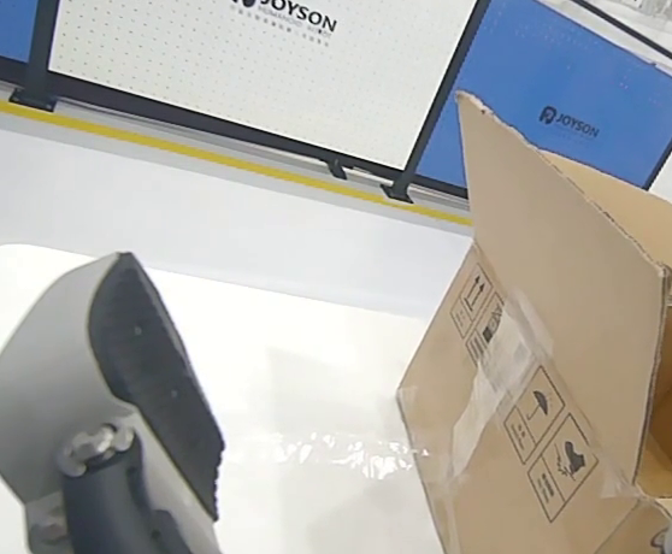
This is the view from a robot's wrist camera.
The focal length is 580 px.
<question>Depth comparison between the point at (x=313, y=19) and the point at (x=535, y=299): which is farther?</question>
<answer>The point at (x=313, y=19) is further.</answer>
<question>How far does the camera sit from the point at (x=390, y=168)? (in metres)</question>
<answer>Roughly 2.68 m.</answer>
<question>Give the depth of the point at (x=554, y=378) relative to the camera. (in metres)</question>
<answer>0.30 m or so.</answer>
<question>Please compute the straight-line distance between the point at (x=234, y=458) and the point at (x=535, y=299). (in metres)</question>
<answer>Close to 0.22 m.</answer>
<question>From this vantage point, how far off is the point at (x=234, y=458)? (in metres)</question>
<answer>That's 0.39 m.</answer>
